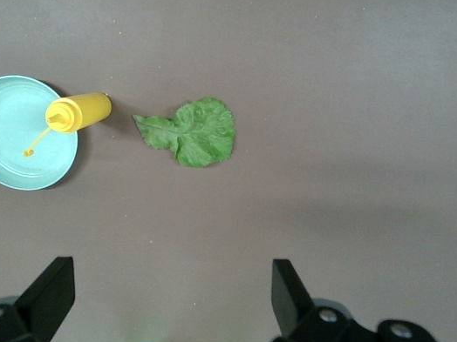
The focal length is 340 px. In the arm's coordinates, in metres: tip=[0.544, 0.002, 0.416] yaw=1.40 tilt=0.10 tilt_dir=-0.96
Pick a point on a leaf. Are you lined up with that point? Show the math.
Leaf: at (199, 134)
Where the gripper would land: (206, 135)
Error right in the picture: about -0.011 m
Error up in the picture: about 0.001 m
Picture right, in the arm's axes = (cos(yaw), sin(yaw)) = (cos(1.40), sin(1.40)) = (0.170, 0.985)
Picture up, in the arm's axes = (-sin(yaw), cos(yaw)) = (-0.985, 0.170)
Move = error right * picture right + error up * picture up = -0.011 * (0.170, 0.985) + 0.001 * (-0.985, 0.170) = (-0.003, -0.011) m
Target = tip + move = (0.544, 0.002) + (-0.003, -0.011) = (0.541, -0.009) m
Distance to move = sqrt((-0.003)^2 + (-0.011)^2) = 0.011 m
Lined up (within 0.02 m)? 0.011 < 0.02, so yes
